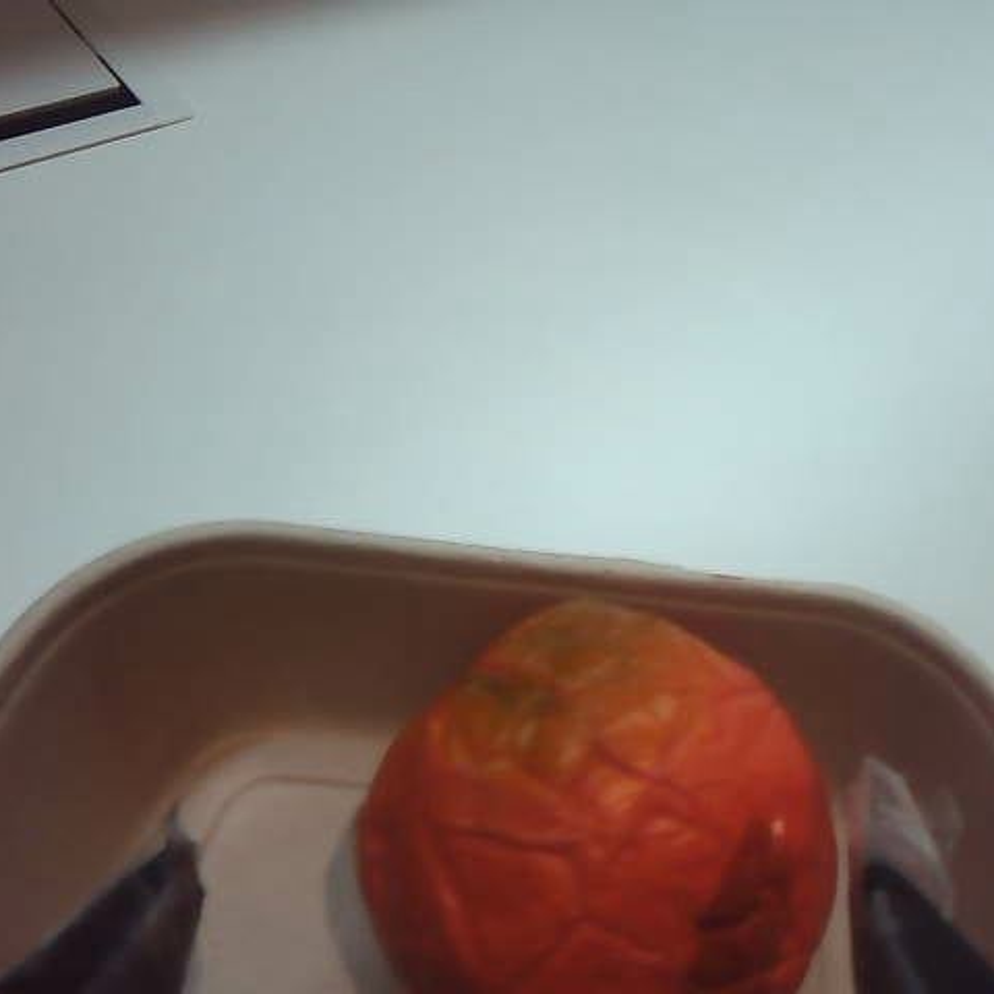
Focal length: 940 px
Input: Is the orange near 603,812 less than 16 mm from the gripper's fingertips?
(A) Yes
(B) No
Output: B
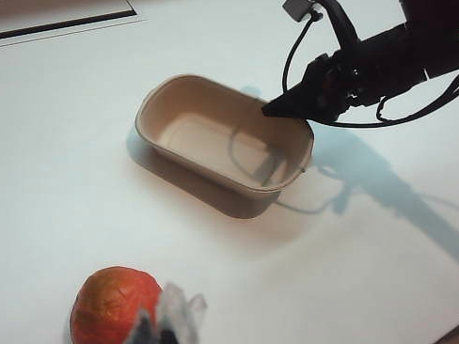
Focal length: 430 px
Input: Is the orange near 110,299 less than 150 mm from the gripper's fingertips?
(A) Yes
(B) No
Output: B
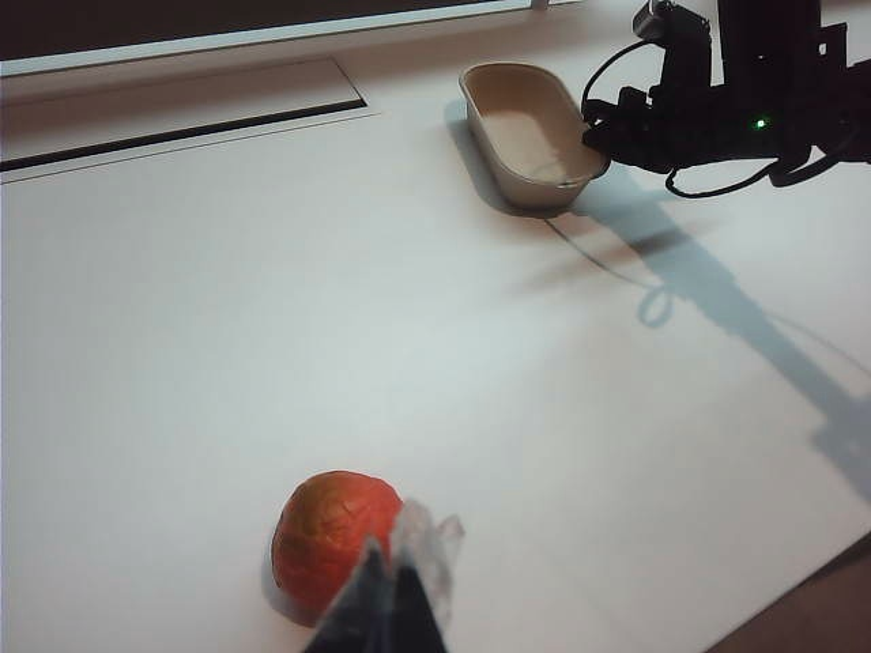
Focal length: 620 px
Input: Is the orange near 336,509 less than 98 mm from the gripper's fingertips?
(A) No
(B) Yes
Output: A
